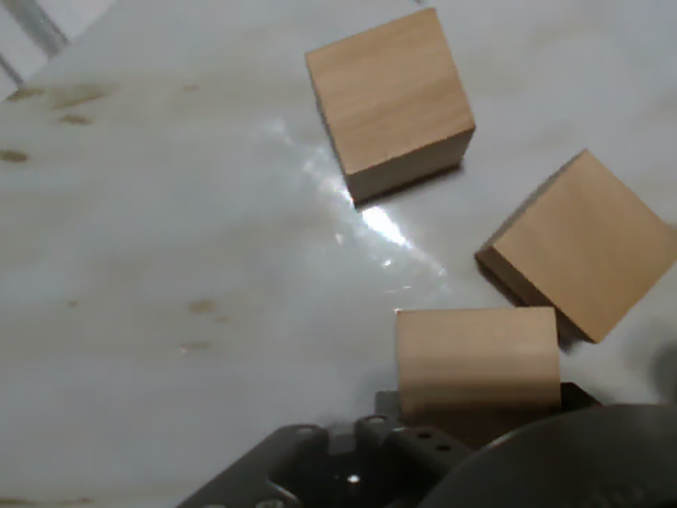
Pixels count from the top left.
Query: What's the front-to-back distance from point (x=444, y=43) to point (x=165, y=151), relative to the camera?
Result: With point (x=444, y=43) set to zero depth, point (x=165, y=151) sits at 2 inches.
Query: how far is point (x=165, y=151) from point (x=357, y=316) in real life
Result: In the real scene, point (x=357, y=316) and point (x=165, y=151) are separated by 4 inches, point to point.
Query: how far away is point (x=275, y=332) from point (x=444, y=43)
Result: Measured in 3D, the distance from point (x=444, y=43) to point (x=275, y=332) is 5 inches.
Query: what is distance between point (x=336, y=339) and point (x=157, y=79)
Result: Straight-line distance, point (x=336, y=339) to point (x=157, y=79): 5 inches.
